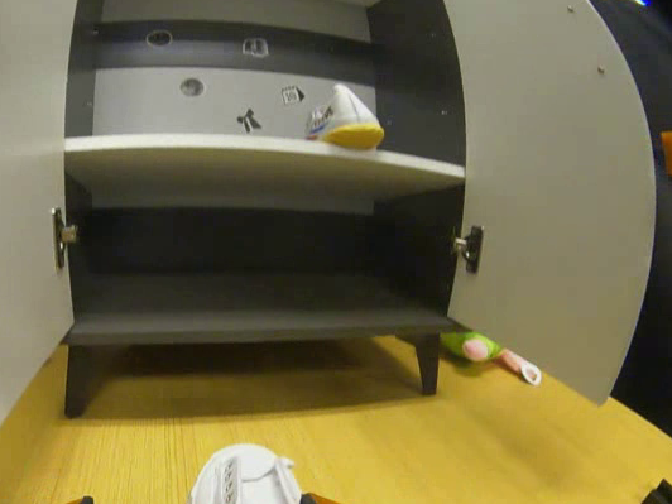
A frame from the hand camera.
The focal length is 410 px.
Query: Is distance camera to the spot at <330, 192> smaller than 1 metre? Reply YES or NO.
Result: YES
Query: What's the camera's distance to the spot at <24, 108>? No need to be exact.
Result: Around 0.21 metres
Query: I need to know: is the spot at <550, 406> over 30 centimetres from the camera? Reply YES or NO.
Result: YES
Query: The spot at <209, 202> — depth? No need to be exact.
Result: Around 0.60 metres
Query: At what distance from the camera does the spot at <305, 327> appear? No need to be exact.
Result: Around 0.42 metres
